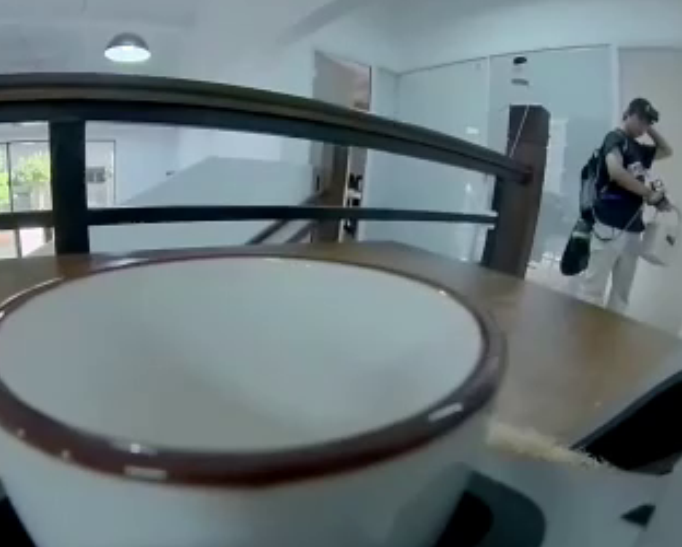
the camera and the surface at (488, 250) more than 300 centimetres apart?
=> No.
How far does the surface at (363, 254) lie from the point of view of this shot? Round it.
=> Depth: 63 centimetres.
Of the surface at (390, 66) and the surface at (464, 40), which lies nearer to the camera?
=> The surface at (464, 40) is closer.
So is the surface at (425, 16) further from the camera than 520 centimetres, would you say?
=> No.
Depth to the surface at (75, 12), please. Round it.
=> Somewhere near 272 centimetres.
Please report the distance between the lens and the surface at (12, 12). Round it.
=> Looks like 214 centimetres.
